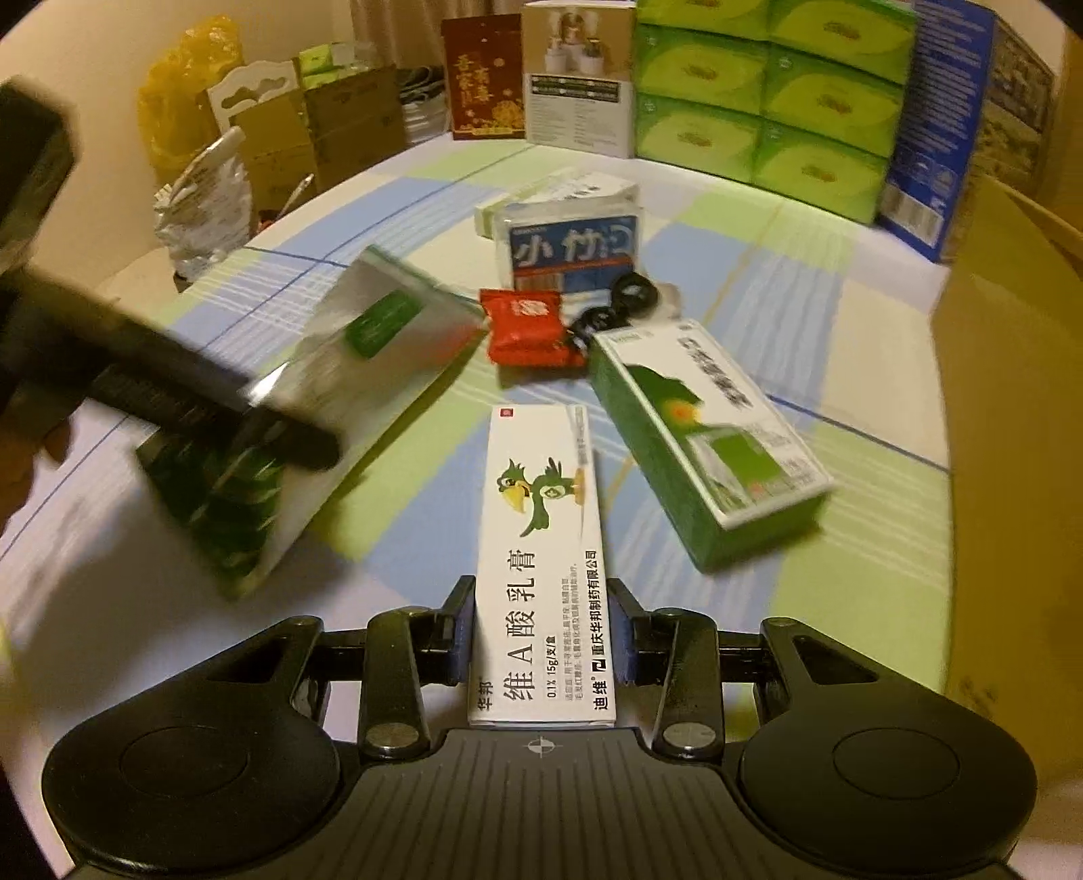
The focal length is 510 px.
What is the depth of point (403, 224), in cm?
37.2
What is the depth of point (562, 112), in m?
0.45
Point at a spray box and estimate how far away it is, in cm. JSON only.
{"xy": [735, 478], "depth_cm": 16.6}
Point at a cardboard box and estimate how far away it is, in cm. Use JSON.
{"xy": [332, 129], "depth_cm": 88.3}
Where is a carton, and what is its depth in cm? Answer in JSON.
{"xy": [543, 661], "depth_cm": 11.3}
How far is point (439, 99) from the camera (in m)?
1.14
